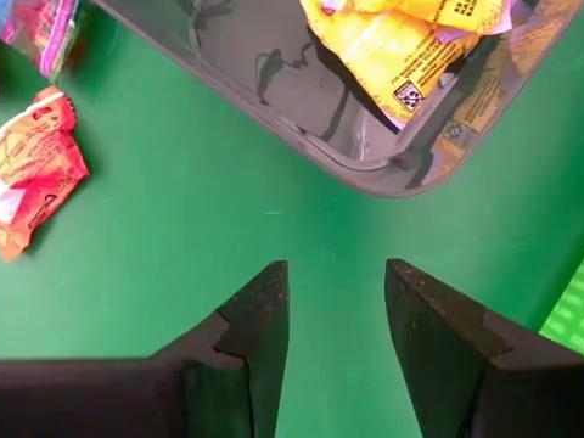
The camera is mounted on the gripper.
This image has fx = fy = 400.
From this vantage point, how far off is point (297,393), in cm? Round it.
about 20 centimetres
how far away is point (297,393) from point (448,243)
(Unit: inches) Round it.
about 4 inches
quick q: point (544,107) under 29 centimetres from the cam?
yes
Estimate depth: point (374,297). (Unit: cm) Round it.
about 20 centimetres
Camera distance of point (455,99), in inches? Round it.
about 7 inches
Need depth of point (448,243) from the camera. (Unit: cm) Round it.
about 19 centimetres
